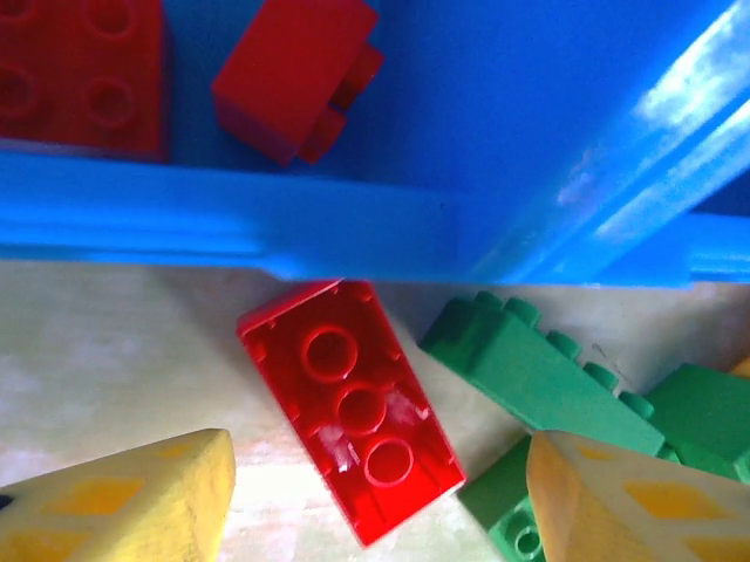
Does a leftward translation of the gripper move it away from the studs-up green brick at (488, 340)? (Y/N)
Y.
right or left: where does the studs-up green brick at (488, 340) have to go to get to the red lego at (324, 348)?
Left.
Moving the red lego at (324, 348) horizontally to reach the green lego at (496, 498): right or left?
Right.
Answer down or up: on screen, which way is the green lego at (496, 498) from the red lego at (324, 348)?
Down.
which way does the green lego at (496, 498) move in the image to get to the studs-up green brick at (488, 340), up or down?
Up.
